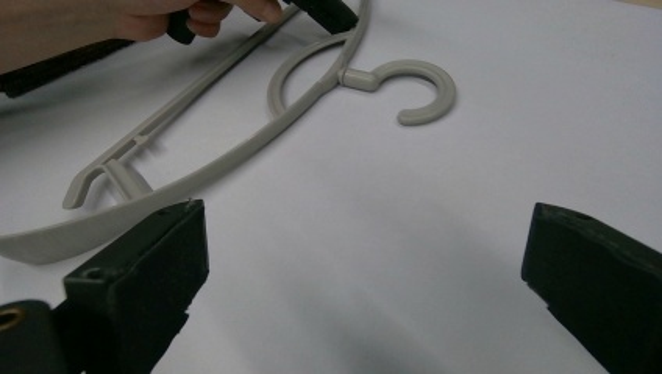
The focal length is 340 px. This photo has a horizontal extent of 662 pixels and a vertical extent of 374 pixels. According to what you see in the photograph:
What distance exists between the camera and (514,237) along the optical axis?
166mm

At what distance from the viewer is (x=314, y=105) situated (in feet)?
0.814

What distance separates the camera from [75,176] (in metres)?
0.210

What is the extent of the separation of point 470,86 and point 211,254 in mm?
207

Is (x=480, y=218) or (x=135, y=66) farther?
(x=135, y=66)

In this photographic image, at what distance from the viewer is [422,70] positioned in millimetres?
254

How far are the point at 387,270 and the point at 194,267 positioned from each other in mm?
104

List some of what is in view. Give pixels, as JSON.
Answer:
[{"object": "hanger", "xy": [355, 75]}]

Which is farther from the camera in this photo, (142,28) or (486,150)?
(142,28)

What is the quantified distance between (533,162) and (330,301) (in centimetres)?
14.0

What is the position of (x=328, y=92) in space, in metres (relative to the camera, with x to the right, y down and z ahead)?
(-0.001, -0.071, 0.256)

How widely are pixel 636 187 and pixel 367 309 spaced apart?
156mm

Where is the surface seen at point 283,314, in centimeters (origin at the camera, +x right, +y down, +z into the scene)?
(-2.1, 5.8, 15.4)

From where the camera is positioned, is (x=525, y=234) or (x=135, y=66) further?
(x=135, y=66)

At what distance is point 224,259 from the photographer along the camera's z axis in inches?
6.89

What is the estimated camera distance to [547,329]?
5.45 inches

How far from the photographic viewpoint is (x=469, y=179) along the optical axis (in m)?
0.192

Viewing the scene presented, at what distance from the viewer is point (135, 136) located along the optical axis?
0.771 feet
